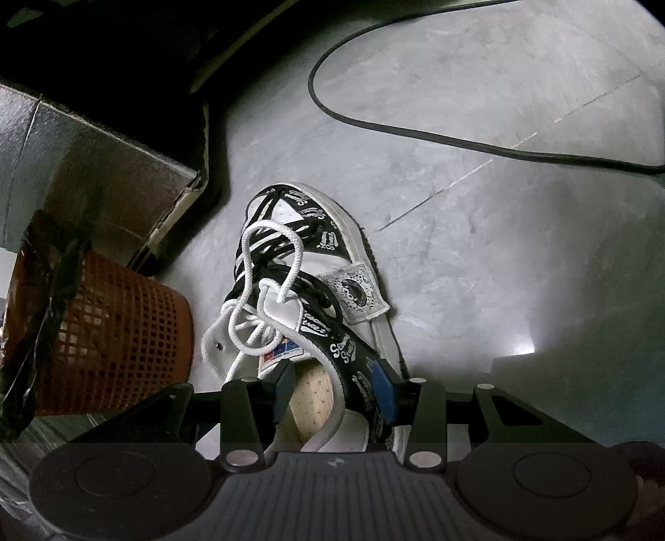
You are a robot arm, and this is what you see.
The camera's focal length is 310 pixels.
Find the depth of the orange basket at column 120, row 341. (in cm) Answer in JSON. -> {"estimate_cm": 29.7}
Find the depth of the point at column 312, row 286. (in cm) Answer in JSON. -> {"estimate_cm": 19.5}
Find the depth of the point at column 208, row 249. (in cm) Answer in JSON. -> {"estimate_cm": 43.5}
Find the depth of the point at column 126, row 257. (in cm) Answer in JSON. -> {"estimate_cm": 43.9}
